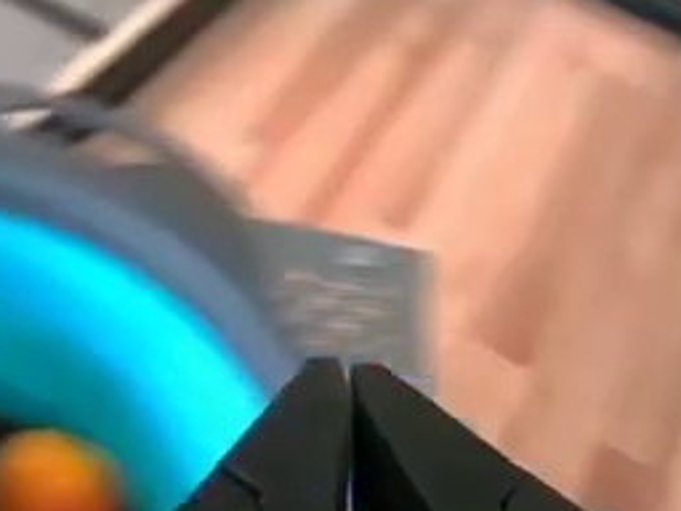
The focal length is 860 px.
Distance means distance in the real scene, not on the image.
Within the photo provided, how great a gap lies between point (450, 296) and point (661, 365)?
0.402 ft

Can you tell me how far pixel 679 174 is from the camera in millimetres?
600

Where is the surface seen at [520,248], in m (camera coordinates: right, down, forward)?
(0.105, -0.004, 0.519)

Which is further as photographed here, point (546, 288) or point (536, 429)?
point (546, 288)

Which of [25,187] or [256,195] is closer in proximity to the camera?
[25,187]

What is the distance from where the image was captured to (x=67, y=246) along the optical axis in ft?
0.629

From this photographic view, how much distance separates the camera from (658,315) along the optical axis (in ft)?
1.682

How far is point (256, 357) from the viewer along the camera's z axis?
179 mm

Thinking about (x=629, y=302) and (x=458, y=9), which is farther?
(x=458, y=9)

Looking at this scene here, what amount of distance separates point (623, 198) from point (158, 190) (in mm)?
440

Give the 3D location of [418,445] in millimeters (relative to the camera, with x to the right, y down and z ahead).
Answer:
(7, 18, 81)

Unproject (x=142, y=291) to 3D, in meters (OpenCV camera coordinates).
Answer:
(-0.045, 0.008, 0.192)

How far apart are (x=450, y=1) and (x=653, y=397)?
340 mm

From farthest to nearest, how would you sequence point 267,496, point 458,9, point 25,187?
point 458,9 > point 25,187 > point 267,496

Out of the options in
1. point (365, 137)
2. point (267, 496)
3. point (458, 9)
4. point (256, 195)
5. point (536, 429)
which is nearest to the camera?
point (267, 496)

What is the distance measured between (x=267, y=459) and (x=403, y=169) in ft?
1.530

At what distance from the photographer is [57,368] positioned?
0.204m

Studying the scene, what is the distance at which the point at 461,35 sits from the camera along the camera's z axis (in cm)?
63.7

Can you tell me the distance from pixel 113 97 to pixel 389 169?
173mm

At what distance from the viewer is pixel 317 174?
1.693ft

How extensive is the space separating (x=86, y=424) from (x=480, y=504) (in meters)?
0.156

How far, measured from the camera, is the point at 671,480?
0.444 meters

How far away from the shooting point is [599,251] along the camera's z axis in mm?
534
